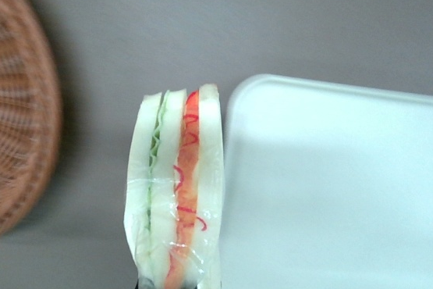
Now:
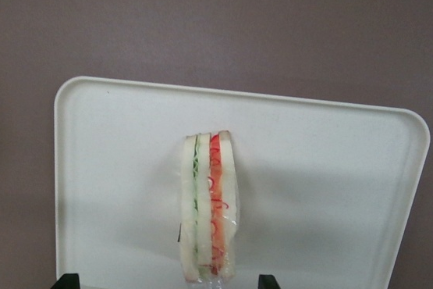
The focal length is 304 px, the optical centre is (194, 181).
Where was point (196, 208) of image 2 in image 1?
moved
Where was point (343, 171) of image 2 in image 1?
out of view
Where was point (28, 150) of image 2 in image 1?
hidden
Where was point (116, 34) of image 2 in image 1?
[303, 25]
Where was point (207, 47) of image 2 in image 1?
[404, 43]
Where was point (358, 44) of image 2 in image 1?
out of view
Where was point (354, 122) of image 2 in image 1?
out of view
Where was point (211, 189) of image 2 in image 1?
moved
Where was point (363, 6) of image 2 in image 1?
out of view
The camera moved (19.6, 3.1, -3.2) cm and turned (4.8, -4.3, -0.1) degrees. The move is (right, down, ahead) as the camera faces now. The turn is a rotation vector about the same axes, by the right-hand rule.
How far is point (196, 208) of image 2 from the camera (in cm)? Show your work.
Match in image 1: it moved, so can't triangulate
Estimated depth ≈ 27.0 cm
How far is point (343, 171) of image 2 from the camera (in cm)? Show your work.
Match in image 1: out of view, so can't triangulate
Estimated depth ≈ 31.1 cm
